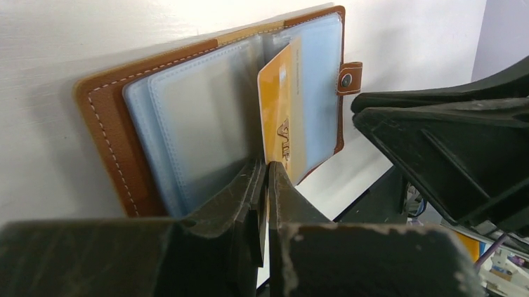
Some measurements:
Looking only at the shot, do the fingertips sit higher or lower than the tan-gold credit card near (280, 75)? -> Lower.
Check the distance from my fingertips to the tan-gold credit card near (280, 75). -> 4.4 cm.
